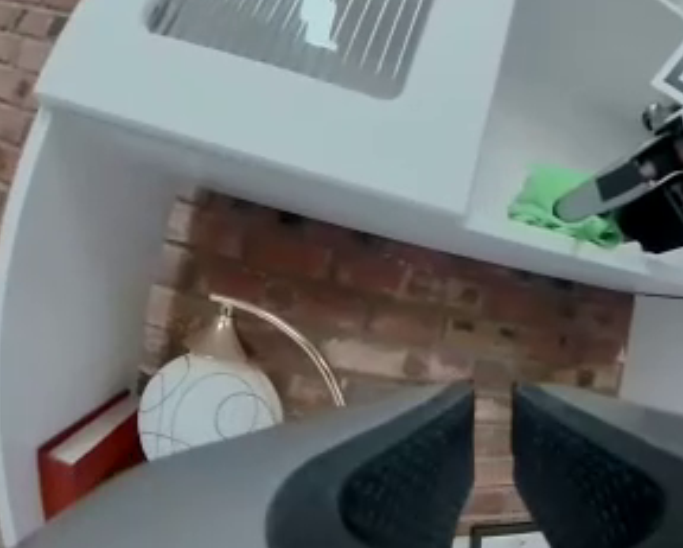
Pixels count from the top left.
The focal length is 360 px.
what is distance of the point at (378, 176) to the camera
Tell me briefly.

Looks like 20.8 cm.

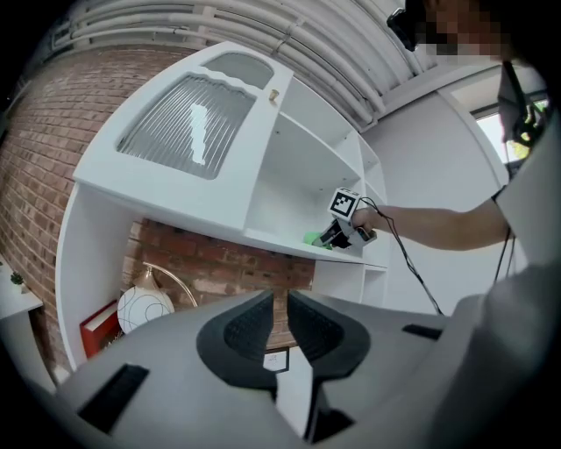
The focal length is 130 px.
what is distance of the point at (329, 120) to the camera
Tell me briefly.

Looks like 53.2 cm.

